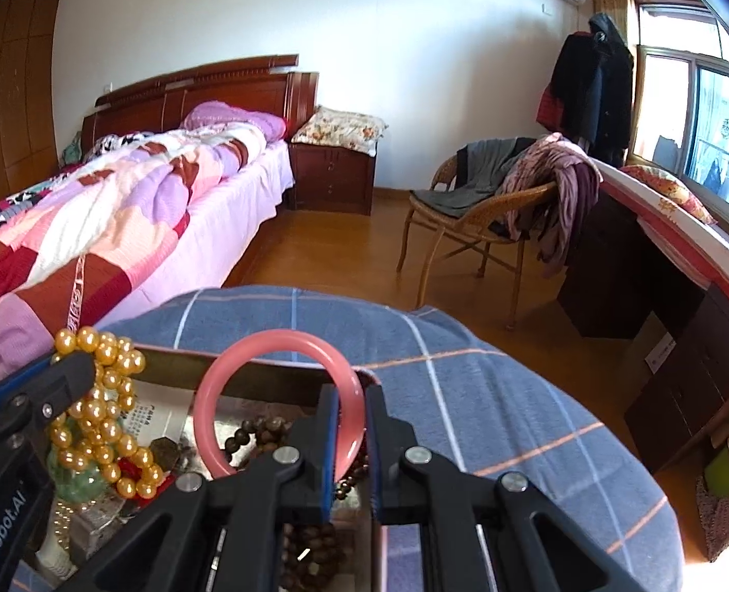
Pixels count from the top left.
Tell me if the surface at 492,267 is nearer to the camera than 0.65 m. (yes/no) no
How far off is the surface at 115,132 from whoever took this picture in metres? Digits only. 1.63
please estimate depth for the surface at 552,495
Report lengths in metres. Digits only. 0.13
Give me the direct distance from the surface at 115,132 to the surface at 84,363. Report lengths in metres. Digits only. 2.71
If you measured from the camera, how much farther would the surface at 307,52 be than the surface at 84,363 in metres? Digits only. 1.56
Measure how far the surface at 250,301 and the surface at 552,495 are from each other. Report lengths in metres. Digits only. 0.26
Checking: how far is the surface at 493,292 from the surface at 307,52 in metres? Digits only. 1.92
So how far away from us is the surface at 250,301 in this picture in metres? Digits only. 0.25
